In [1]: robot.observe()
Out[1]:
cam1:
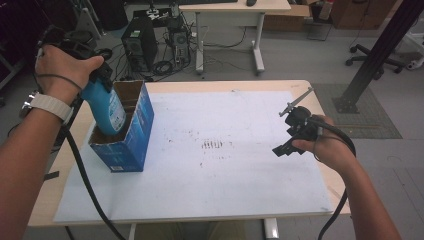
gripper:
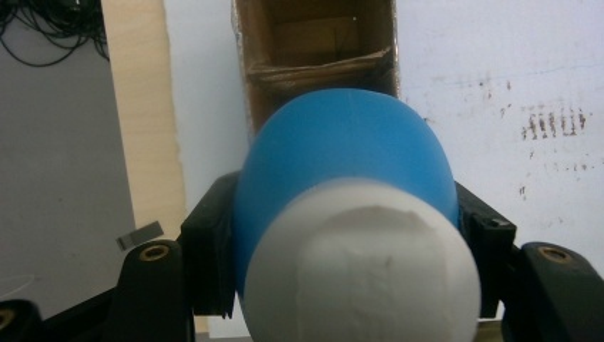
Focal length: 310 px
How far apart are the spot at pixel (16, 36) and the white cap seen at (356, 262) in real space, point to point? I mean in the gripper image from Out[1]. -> 152.4 cm
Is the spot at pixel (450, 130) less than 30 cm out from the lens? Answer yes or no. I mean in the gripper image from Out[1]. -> no
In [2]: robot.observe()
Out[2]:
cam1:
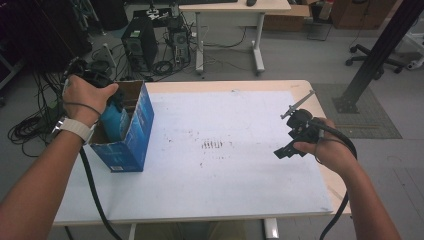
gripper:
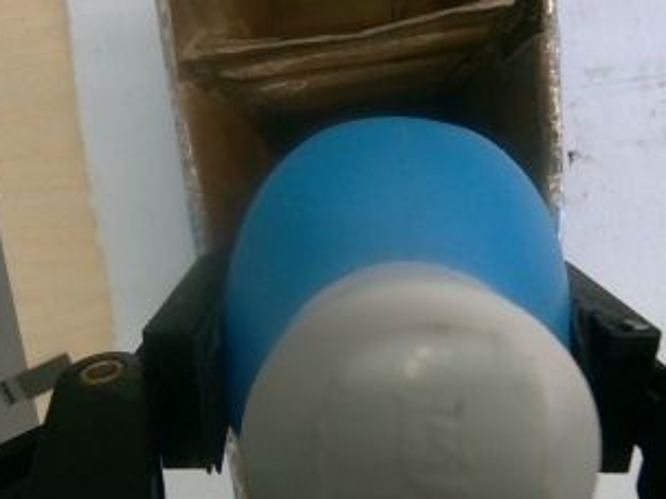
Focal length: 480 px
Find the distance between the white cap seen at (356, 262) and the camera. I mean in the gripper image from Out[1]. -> 5.5 cm
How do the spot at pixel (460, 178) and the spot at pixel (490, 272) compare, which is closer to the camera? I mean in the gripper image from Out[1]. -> the spot at pixel (490, 272)
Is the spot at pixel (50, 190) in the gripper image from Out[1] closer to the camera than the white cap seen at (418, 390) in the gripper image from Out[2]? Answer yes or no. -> no
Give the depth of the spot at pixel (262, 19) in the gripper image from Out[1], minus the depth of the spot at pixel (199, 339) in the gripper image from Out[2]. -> 21.7 cm
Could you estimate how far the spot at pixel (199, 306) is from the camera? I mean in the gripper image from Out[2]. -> 8.2 cm
